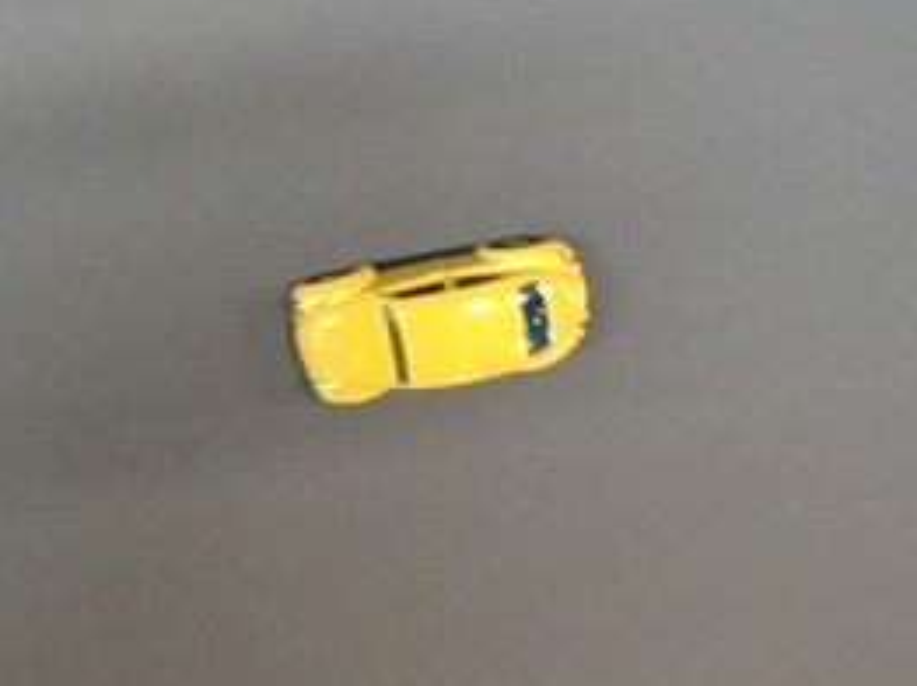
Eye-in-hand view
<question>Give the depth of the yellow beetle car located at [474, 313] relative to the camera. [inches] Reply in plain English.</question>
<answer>It's roughly 18.8 inches from the lens.</answer>
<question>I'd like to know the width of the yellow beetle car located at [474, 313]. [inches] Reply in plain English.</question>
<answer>Somewhere near 1.8 inches.</answer>
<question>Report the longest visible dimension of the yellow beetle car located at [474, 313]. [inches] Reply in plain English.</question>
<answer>I make the yellow beetle car located at [474, 313] about 4.1 inches.</answer>
